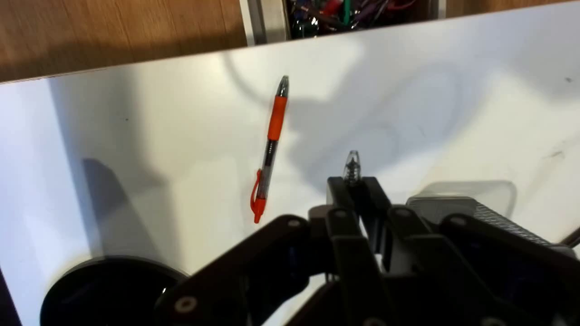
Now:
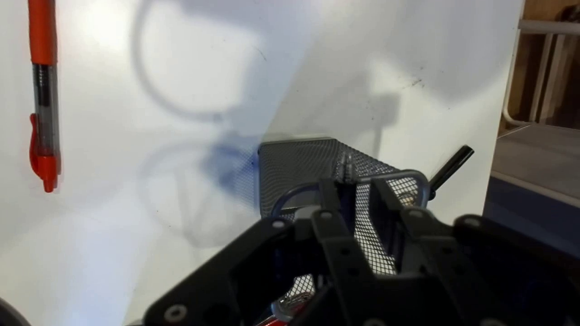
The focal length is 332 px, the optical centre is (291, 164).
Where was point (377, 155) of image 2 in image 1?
[510, 215]
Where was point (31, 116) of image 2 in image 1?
[258, 171]
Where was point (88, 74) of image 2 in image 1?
[296, 144]
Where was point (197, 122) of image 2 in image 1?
hidden
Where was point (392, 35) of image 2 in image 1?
[537, 115]
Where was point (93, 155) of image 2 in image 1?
[287, 200]
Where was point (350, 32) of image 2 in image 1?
[499, 114]
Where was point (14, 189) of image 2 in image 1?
[234, 219]
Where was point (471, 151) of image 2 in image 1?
out of view
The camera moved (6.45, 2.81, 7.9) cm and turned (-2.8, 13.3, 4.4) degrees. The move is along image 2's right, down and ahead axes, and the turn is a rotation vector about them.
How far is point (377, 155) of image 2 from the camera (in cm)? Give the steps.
Match in image 1: (510, 215)
Lens distortion: small
Without the rotation = (510, 215) rotated by (2.8, -13.3, -4.4) degrees = (414, 182)
Shift in x = 414 - 377 = 37 px
Pixels from centre = 414 - 291 = 123 px
Depth = (focal length * move right - pixels from centre * move ahead) / shift = (332 * 6.45 - 123 * 7.9) / 37 = (2141.4 - 971.7) / 37 = 1169.7 / 37 = 31.6 cm
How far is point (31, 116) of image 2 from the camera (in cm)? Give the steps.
Match in image 1: (258, 171)
Lens distortion: small
Without the rotation = (258, 171) rotated by (2.8, -13.3, -4.4) degrees = (177, 160)
Shift in x = 177 - 31 = 146 px
Pixels from centre = 177 - 291 = -114 px
Depth = (focal length * move right - pixels from centre * move ahead) / shift = (332 * 6.45 - (-114) * 7.9) / 146 = (2141.4 - (-900.6)) / 146 = 3042 / 146 = 20.8 cm
